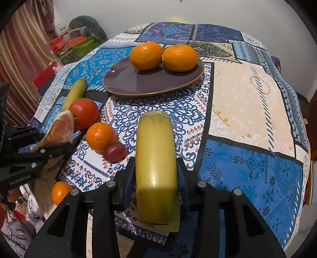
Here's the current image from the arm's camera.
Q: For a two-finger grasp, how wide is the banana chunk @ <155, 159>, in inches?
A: 1.4 inches
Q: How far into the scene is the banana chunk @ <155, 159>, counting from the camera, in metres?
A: 0.099 metres
